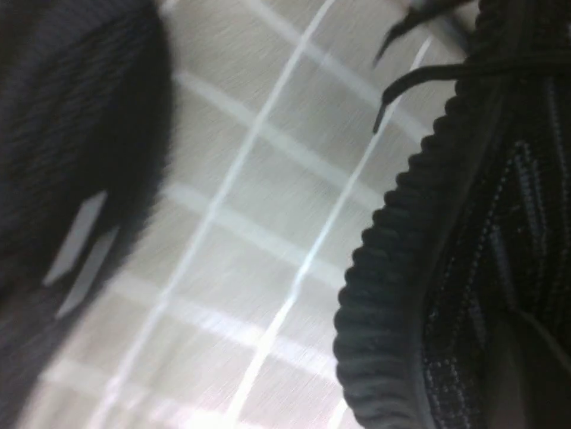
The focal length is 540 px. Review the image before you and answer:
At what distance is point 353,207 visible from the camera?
22.9 centimetres

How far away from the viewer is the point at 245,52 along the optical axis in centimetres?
20.4

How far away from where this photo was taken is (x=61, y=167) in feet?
0.606

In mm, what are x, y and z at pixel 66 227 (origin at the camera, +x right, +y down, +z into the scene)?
(-74, 5, 187)

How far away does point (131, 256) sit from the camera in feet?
0.645

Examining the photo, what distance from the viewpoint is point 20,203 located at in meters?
0.182

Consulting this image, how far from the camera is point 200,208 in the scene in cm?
20.4

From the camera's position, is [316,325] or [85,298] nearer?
[85,298]

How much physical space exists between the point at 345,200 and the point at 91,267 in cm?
10.2

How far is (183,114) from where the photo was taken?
0.198 m

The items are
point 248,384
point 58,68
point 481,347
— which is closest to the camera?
point 481,347

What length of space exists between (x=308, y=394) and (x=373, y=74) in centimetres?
13.9

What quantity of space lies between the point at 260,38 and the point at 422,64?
75mm

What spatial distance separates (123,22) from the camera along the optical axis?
187 millimetres

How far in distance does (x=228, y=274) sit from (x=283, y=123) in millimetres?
63

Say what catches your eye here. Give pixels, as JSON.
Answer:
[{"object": "held shoe", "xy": [502, 238]}]

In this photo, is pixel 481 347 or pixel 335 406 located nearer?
pixel 481 347

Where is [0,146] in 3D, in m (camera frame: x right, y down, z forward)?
(-0.090, -0.021, 0.177)
